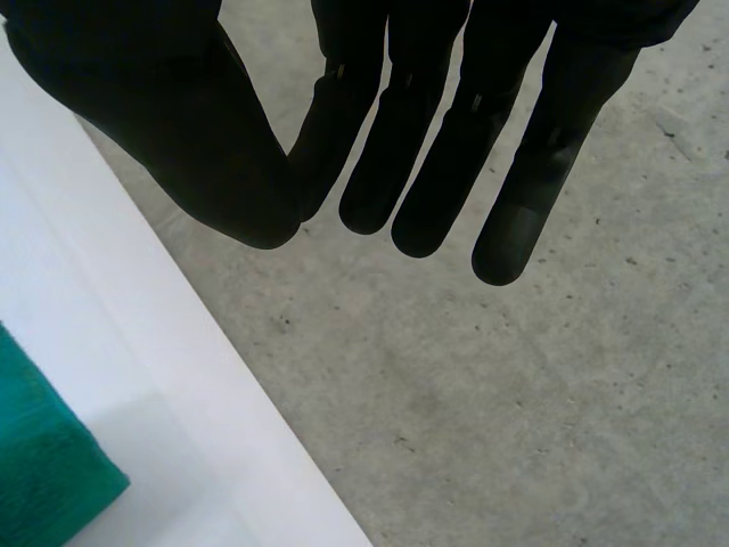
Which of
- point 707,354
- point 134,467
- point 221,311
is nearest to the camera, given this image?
point 134,467

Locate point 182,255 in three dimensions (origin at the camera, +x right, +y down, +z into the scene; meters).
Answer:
(-0.238, -0.019, 0.601)

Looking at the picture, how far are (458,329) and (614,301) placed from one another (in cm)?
17.5

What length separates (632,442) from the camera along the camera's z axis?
0.491 meters

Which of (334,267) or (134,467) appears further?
(334,267)

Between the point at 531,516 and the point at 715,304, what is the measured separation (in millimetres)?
310

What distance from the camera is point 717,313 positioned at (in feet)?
1.564

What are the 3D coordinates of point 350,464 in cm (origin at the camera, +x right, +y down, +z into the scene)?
(-1.3, 24.2, 55.6)

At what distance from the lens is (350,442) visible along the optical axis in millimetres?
556

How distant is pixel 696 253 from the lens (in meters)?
0.483

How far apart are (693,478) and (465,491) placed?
0.796 feet

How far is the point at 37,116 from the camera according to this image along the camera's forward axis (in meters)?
0.542

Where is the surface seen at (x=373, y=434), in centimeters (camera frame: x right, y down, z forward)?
(1.5, 20.3, 55.1)

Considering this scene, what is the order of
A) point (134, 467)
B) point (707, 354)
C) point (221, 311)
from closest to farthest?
point (134, 467), point (707, 354), point (221, 311)

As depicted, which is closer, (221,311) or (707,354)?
(707,354)

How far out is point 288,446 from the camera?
0.534 metres

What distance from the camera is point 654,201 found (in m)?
0.493

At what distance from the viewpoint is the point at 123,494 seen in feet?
1.046

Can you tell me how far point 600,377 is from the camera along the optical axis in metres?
0.499

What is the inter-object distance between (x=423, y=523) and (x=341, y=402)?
0.570ft

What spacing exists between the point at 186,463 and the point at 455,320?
32.0cm

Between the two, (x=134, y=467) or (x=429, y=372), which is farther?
(x=429, y=372)

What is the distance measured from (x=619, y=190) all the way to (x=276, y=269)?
415 mm
